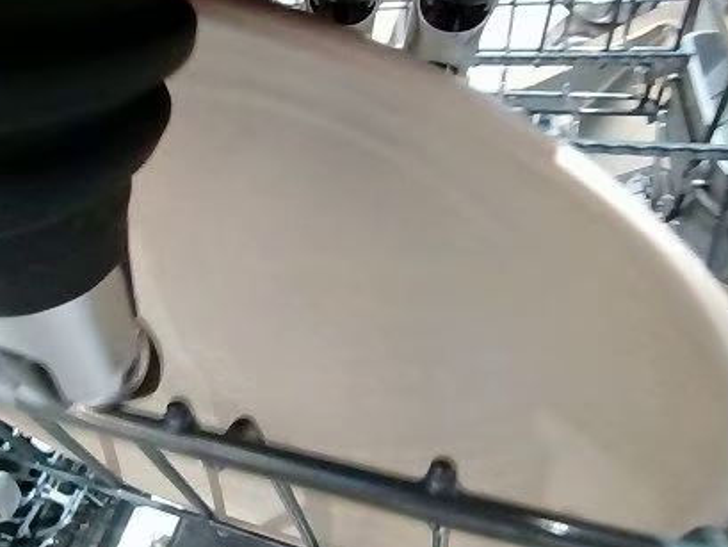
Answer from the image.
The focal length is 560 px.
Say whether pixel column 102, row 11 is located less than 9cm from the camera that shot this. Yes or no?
yes
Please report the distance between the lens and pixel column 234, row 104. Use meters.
Its depth is about 0.085m.
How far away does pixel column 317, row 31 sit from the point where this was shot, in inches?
Close to 2.9in.
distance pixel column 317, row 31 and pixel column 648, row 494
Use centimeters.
Approximately 11.8cm.
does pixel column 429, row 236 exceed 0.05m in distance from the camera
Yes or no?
yes
